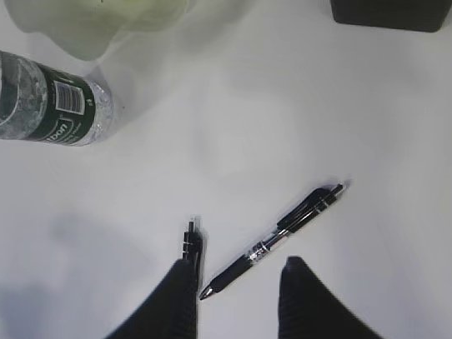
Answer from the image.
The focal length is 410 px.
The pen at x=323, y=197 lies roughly 193 millimeters from the fingertips.
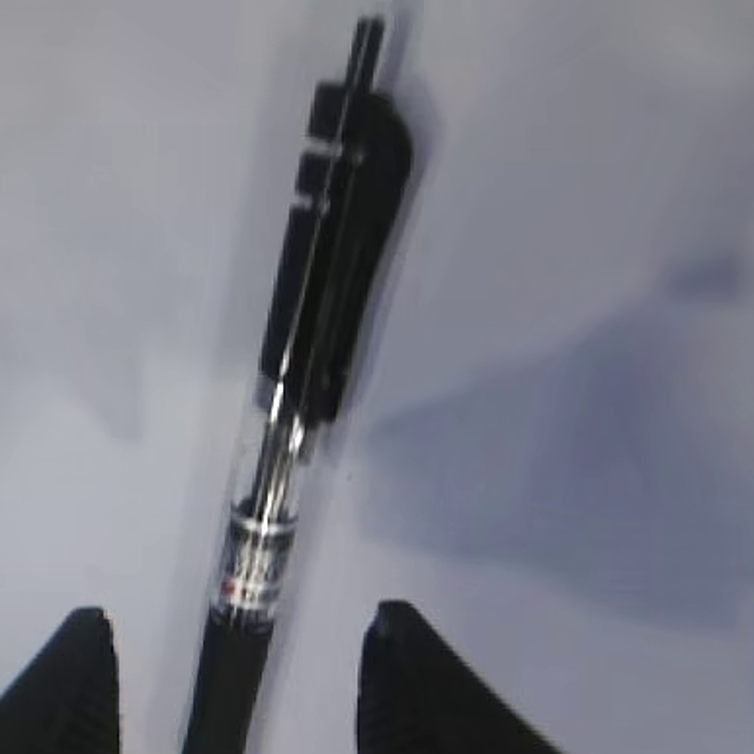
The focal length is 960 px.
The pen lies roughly 69 millimeters from the fingertips.
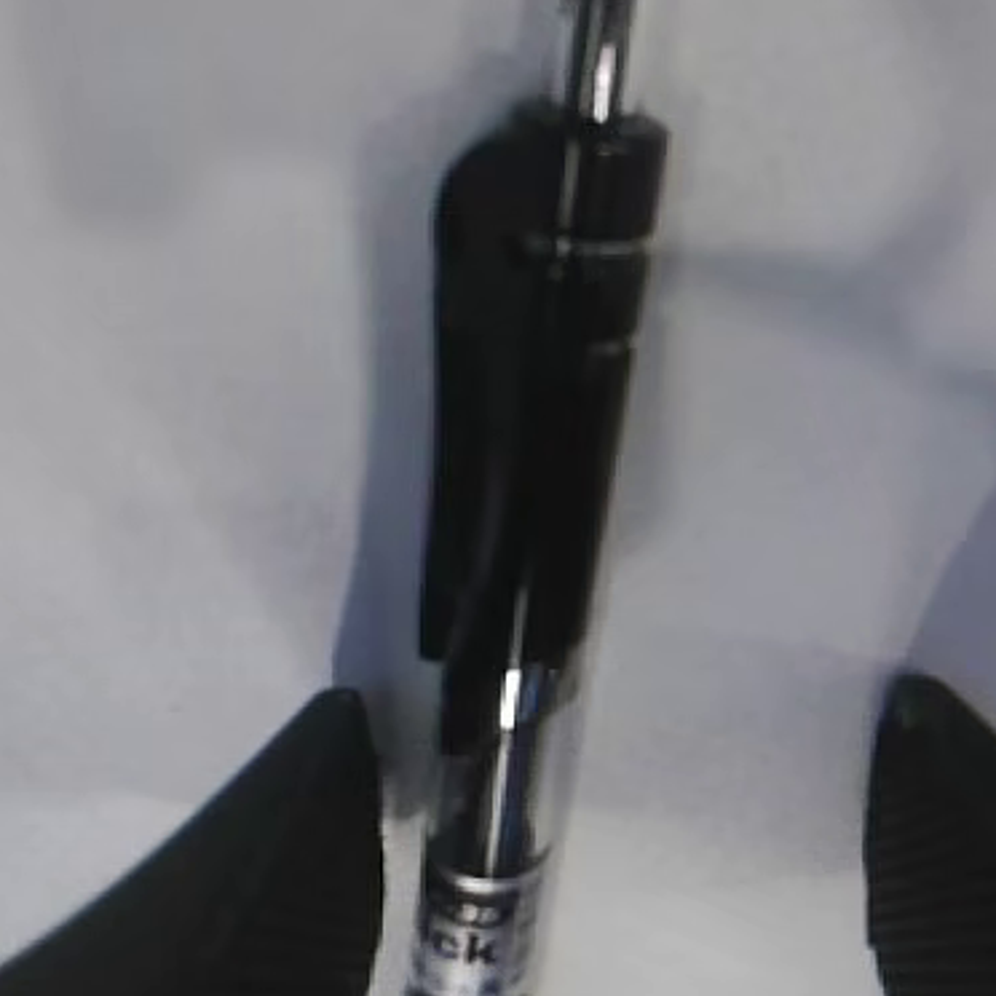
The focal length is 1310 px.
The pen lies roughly 51 millimeters from the fingertips.
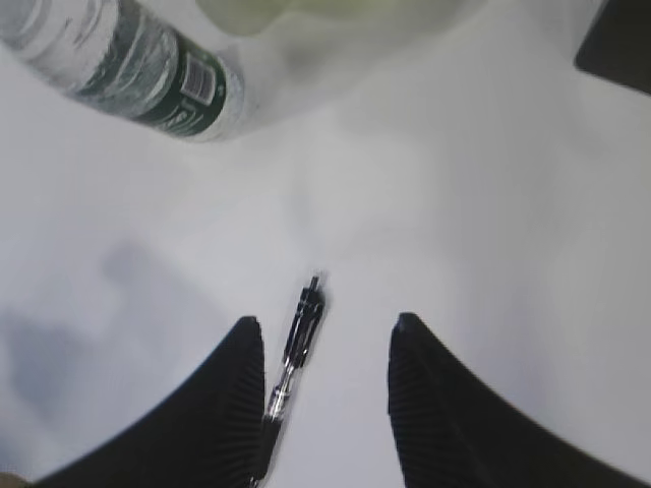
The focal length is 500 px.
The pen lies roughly 188 millimeters from the fingertips.
